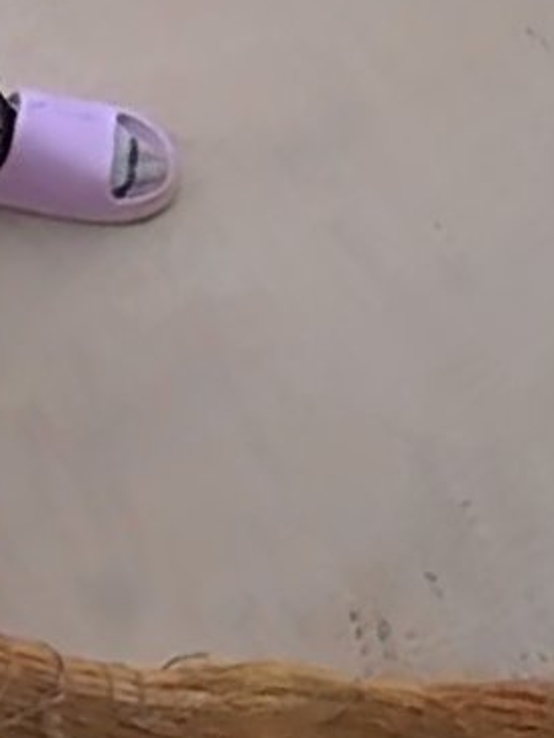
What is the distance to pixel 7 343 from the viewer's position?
1.148 m

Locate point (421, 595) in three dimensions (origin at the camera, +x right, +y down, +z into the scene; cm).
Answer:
(11.3, 17.8, 105.2)

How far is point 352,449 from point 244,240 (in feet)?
0.708

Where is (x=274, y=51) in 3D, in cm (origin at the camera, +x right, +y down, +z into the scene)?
(-0.1, -29.3, 127.1)

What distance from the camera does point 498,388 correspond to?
111.8 centimetres

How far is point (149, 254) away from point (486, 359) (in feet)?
0.993

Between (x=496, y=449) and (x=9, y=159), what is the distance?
47.5cm

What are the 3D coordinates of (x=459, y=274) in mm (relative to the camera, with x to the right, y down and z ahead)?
(157, -80, 1162)

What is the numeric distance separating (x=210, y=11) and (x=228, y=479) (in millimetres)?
473

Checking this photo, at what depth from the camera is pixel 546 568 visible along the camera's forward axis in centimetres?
105.7

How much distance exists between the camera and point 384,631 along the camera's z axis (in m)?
1.041

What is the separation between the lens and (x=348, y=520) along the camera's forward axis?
1.079 m

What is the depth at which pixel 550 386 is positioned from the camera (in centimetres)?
111.7

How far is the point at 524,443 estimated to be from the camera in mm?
1098

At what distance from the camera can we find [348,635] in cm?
103.9

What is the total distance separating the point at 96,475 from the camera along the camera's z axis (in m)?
1.097
